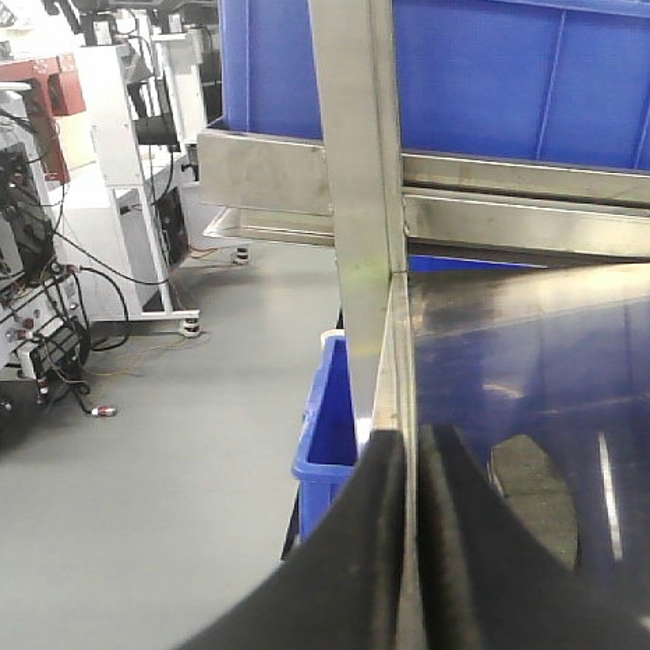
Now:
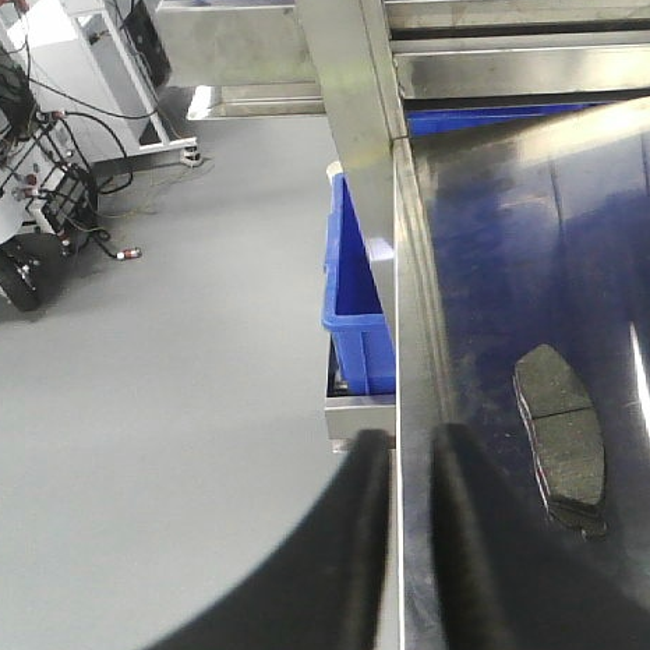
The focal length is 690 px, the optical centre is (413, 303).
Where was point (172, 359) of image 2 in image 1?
[121, 522]
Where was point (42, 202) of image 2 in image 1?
[33, 346]
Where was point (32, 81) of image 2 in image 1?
[57, 234]
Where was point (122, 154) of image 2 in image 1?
[124, 316]
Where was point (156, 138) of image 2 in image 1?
[160, 307]
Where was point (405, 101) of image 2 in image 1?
[408, 238]
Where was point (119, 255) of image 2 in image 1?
[93, 412]
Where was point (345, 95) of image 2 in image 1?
[354, 224]
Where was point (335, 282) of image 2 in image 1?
[312, 431]
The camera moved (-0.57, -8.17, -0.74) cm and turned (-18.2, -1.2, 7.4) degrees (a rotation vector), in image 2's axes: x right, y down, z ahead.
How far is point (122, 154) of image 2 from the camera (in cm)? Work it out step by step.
In image 1: (124, 316)
Lens distortion: small
Corrected for the turn = (124, 316) rotated by (18.2, 1.2, -7.4) degrees = (120, 130)
Disparity in y = 130 - 154 = -24 px
Pixels from centre = 130 - 303 = -173 px
Depth = (focal length * move down - pixels from centre * move ahead) / disparity = (690 * (-8.17) - (-173) * (-0.74)) / (-24) = (-5637.3 - 128.02) / (-24) = -5765.32 / (-24) = 240.2 cm
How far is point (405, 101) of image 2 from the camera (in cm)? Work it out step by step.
In image 1: (408, 238)
Lens distortion: small
Corrected for the turn = (408, 238) rotated by (18.2, 1.2, -7.4) degrees = (399, 3)
Disparity in y = 3 - 101 = -98 px
Pixels from centre = 3 - 303 = -300 px
Depth = (focal length * move down - pixels from centre * move ahead) / disparity = (690 * (-8.17) - (-300) * (-0.74)) / (-98) = (-5637.3 - 222) / (-98) = -5859.3 / (-98) = 59.8 cm
